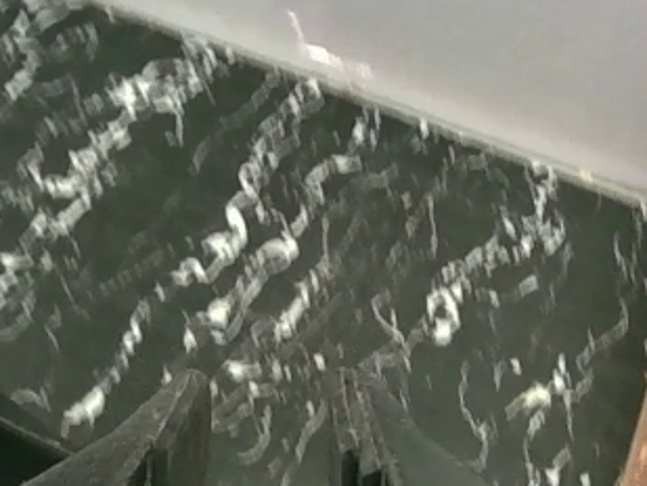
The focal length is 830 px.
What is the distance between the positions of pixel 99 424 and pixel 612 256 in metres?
0.397

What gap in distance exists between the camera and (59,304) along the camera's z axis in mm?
574

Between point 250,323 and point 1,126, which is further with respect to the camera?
point 1,126

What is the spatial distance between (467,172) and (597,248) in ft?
0.392

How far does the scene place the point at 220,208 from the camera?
63.8 cm

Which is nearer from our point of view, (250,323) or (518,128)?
(250,323)

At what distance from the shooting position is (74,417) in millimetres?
521

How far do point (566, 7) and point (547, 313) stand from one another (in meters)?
0.229

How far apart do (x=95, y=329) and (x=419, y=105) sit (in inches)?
13.38

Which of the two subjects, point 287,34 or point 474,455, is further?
point 287,34

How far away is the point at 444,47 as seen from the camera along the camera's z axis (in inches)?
27.33

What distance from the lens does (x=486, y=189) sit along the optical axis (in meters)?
0.670

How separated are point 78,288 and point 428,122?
12.76 inches

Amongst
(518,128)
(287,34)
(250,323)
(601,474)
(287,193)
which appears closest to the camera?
(601,474)

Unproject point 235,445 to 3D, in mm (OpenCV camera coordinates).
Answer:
(-56, 128, 517)

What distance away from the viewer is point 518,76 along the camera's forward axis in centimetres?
68.2

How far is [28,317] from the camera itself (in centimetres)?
56.5

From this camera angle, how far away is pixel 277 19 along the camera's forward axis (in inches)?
29.56

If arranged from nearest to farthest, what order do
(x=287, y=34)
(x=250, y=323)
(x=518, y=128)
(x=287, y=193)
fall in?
1. (x=250, y=323)
2. (x=287, y=193)
3. (x=518, y=128)
4. (x=287, y=34)

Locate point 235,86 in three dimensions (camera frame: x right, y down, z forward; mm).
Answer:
(-77, -135, 726)

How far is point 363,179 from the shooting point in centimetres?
66.8

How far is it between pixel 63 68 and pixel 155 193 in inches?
6.83

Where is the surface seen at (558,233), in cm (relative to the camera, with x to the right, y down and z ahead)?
(18.3, -0.7, 64.5)
